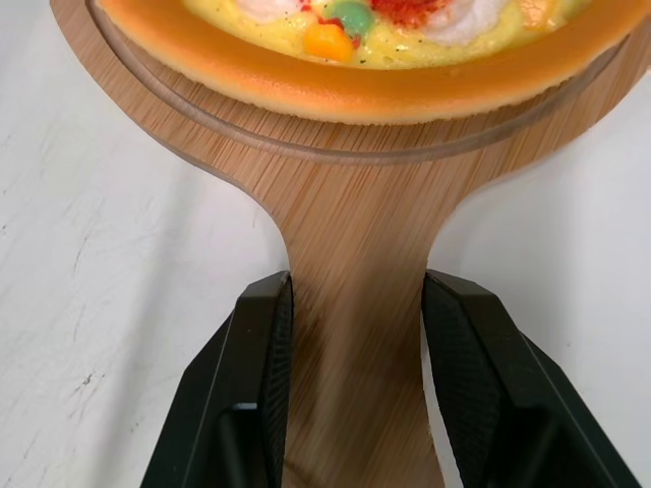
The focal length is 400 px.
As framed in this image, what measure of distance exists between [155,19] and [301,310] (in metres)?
0.075

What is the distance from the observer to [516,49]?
89 mm

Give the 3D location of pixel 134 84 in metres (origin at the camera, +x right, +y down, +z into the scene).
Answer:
(-0.052, -0.044, 0.107)

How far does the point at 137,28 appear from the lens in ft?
0.298

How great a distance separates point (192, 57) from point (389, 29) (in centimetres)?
4.4

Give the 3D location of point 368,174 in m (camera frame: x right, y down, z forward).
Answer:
(0.010, -0.018, 0.099)

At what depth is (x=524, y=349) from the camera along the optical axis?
66 mm

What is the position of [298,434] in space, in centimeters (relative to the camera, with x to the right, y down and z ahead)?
(-0.6, 4.2, 8.8)

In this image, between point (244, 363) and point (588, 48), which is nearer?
point (244, 363)

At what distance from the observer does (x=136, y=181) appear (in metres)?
0.113

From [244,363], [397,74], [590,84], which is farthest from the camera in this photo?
[590,84]

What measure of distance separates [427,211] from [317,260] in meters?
0.029

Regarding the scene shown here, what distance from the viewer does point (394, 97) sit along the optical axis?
0.269ft

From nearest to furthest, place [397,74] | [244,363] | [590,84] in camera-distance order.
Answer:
[244,363], [397,74], [590,84]

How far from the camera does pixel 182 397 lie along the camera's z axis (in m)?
0.062

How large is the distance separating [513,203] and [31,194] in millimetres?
136

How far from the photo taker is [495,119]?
0.338 ft

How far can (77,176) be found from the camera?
0.113m

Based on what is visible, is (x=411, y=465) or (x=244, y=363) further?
(x=411, y=465)

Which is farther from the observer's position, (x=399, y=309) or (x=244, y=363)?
(x=399, y=309)

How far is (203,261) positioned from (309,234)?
0.105 feet

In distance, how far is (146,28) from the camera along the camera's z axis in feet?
0.295
